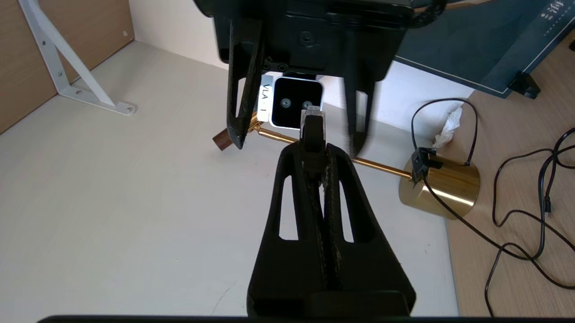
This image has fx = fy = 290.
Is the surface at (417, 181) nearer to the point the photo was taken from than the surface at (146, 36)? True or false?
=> True.
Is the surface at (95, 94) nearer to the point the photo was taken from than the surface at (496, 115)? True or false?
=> False.
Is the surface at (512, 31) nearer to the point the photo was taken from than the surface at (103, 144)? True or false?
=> True.
